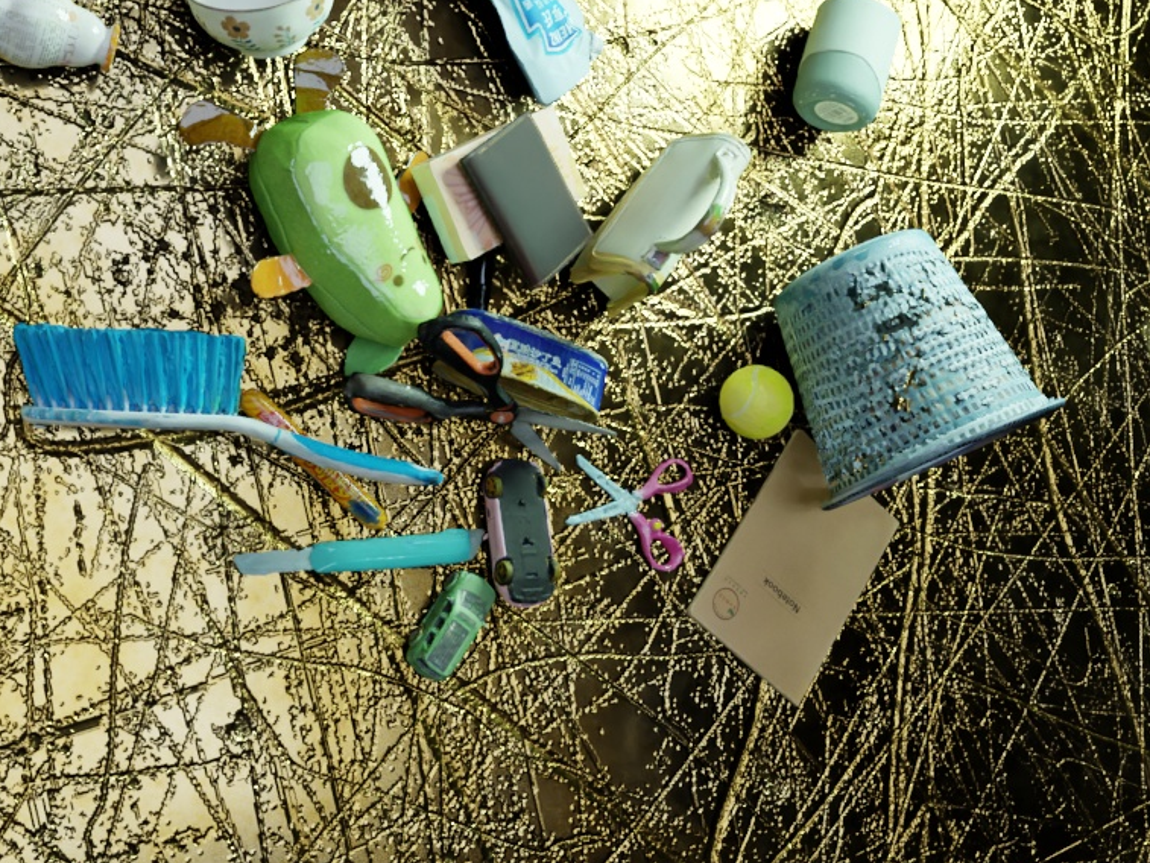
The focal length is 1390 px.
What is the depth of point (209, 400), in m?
0.99
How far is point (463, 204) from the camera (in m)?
1.13
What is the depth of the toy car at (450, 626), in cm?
110.9
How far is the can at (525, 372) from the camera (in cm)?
113.7
